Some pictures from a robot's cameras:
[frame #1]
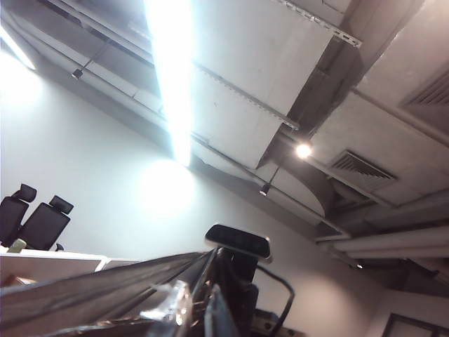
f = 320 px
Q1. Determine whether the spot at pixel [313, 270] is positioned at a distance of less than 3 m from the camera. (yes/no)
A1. No

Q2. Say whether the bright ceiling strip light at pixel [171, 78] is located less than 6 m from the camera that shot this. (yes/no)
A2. Yes

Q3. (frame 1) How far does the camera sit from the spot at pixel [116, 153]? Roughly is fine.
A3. Approx. 5.1 m

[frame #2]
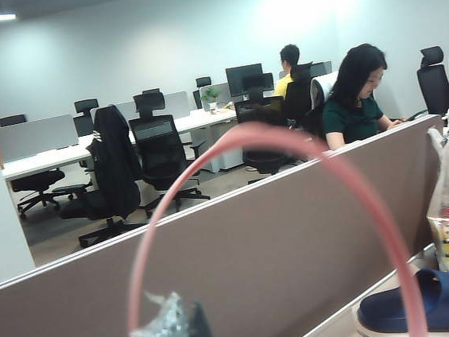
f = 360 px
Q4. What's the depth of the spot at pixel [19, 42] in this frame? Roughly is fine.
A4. Approx. 5.1 m

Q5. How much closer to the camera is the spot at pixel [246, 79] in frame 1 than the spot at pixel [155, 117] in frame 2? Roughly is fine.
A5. 0.6 m

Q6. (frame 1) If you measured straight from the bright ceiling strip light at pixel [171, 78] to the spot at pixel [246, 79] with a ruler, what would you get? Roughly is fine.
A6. Approx. 1.0 m

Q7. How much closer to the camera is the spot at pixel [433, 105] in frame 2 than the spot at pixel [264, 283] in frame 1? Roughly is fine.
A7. 1.4 m

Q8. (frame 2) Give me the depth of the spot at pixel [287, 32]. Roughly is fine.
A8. Approx. 5.7 m

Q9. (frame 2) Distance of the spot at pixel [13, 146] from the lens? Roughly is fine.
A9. Approx. 3.8 m

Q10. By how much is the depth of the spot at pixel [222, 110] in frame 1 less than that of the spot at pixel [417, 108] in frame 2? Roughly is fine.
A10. 1.3 m

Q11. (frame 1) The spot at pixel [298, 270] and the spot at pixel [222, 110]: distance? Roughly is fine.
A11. Approx. 2.9 m

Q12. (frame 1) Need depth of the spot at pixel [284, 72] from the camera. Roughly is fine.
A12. Approx. 2.5 m

